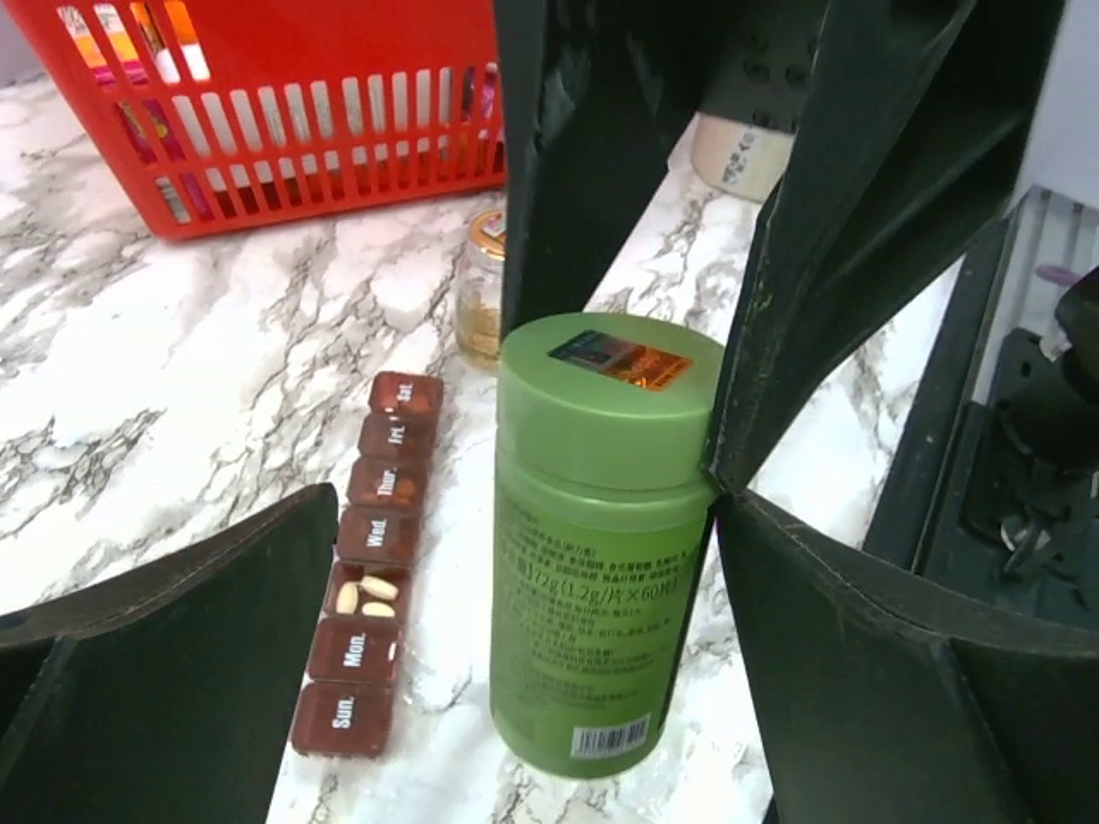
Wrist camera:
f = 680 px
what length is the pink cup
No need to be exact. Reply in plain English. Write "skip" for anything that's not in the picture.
skip
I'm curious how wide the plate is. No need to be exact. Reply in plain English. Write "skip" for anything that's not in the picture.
skip
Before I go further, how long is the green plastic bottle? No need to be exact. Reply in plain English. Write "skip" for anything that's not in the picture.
close to 4 inches
